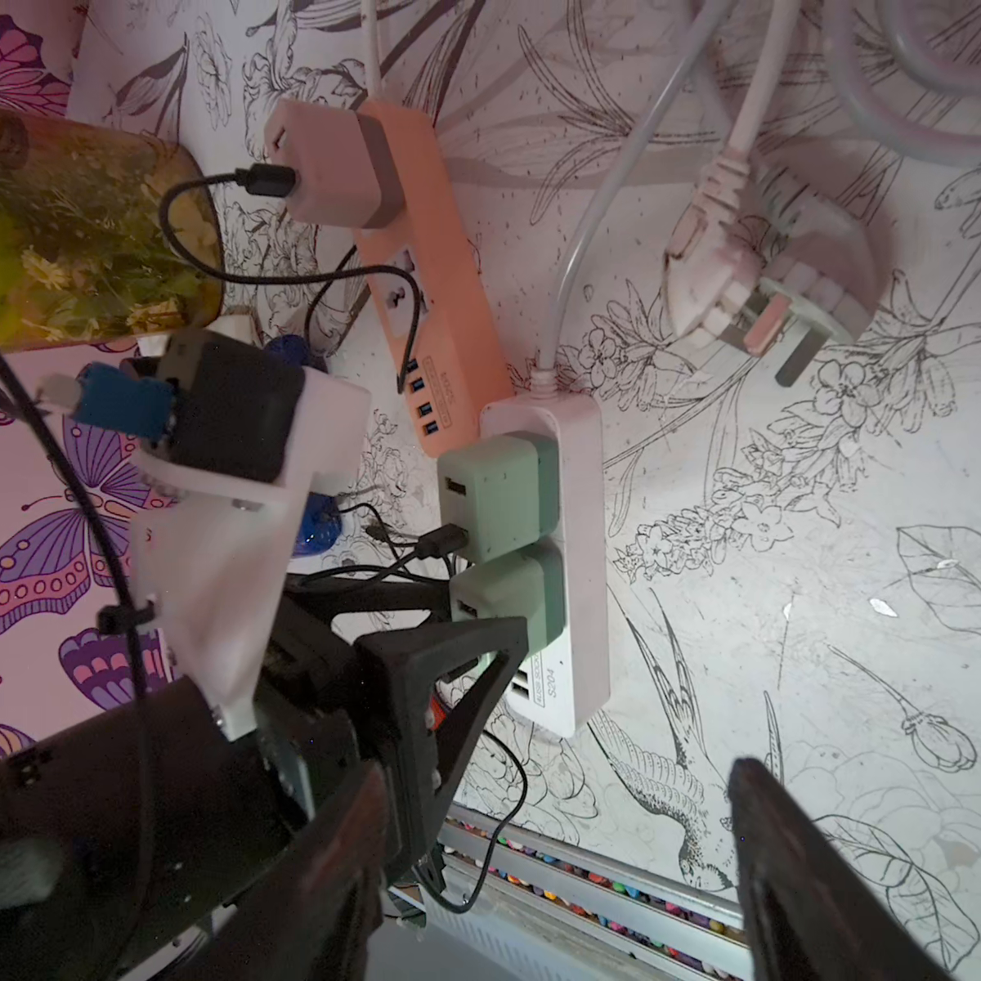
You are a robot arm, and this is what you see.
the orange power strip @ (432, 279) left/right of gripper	left
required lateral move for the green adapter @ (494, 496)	left
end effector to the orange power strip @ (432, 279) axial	8 inches
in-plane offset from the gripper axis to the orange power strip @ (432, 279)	2 inches to the left / 2 inches up
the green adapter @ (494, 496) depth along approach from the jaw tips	5 inches
